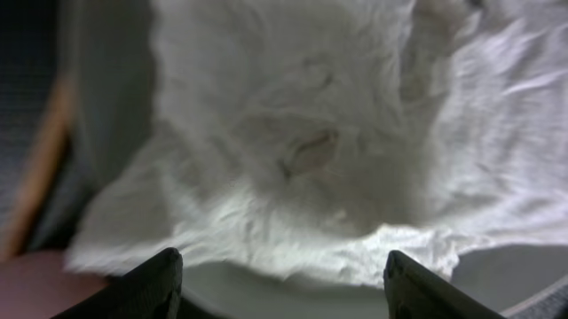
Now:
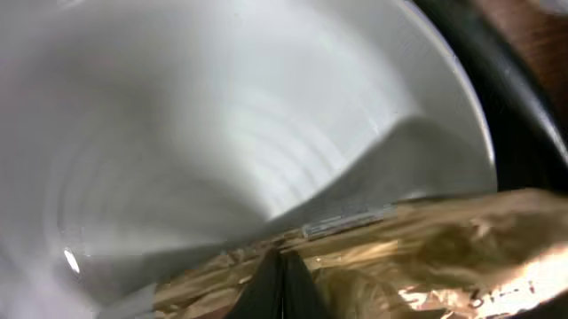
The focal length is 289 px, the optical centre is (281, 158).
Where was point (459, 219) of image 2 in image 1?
out of view
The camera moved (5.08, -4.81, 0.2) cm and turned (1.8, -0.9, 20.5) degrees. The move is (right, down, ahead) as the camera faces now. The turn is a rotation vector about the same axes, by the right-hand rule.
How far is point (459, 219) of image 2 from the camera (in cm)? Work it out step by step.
In image 1: out of view, so can't triangulate
Estimated depth ≈ 10.2 cm
